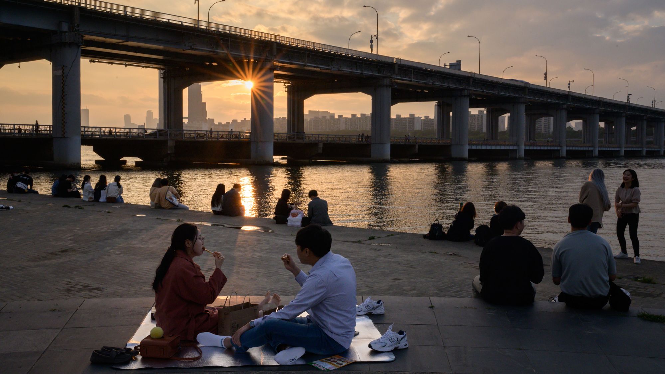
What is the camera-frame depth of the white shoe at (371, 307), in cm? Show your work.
Edge pixels: (355, 308), (384, 307)
Real size across the view ≈ 37.8 cm
Apparent size = √((384 - 355)² + (308 - 307)²) = 29 px
Focal length ≈ 540 px
Depth = focal length × real size / apparent size = 540 × 37.8 / 29 = 703.9 cm
